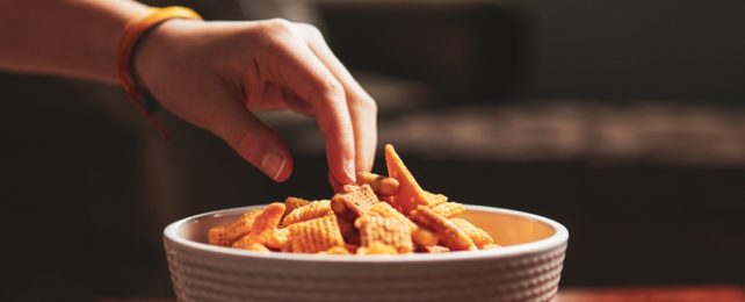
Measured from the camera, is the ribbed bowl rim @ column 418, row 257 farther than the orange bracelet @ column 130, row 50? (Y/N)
N
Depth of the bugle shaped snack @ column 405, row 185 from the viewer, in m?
0.574 metres
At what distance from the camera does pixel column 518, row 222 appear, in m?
0.578 metres
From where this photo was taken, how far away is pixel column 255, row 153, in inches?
25.2 inches
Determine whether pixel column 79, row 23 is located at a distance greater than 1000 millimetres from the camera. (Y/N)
N
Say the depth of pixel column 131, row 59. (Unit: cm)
73.6 centimetres
